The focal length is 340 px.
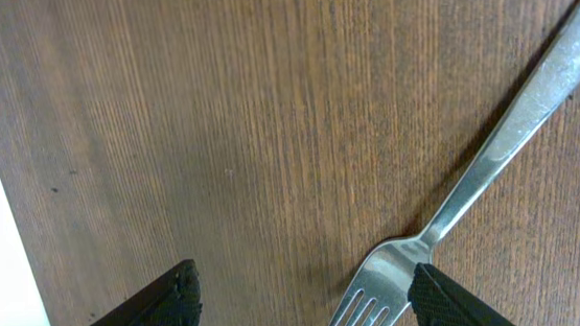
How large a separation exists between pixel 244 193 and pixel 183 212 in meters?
0.042

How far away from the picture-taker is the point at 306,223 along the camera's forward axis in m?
0.160

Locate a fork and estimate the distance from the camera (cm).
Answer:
[516,122], 11.5 cm

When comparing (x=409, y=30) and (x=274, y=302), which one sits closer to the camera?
(x=409, y=30)

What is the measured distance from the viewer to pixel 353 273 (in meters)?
0.158

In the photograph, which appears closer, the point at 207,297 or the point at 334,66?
the point at 334,66

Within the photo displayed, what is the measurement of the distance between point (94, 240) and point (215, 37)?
0.159 meters

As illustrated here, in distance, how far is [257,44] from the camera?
0.144 meters

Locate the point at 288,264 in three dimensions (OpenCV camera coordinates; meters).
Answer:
(0.000, 0.051, 0.171)

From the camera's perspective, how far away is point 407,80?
0.412ft

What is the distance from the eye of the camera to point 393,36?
0.403ft

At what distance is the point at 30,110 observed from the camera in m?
0.212

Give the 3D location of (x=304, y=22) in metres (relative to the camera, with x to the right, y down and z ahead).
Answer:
(0.006, -0.056, 0.134)

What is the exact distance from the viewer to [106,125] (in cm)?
19.1

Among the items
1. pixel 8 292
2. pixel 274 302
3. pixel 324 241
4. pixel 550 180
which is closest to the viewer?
pixel 550 180

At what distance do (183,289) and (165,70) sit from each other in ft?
0.380

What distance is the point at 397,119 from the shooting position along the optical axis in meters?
0.131

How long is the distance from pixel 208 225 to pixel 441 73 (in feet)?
0.439
